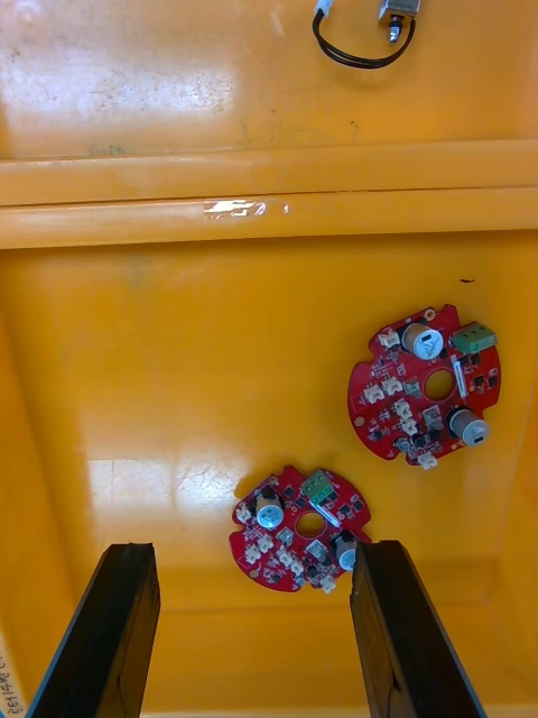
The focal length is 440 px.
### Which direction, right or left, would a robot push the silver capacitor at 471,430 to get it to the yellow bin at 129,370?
Left.

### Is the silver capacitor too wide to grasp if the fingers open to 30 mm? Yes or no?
No.

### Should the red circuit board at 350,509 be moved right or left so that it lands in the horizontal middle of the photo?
Left.

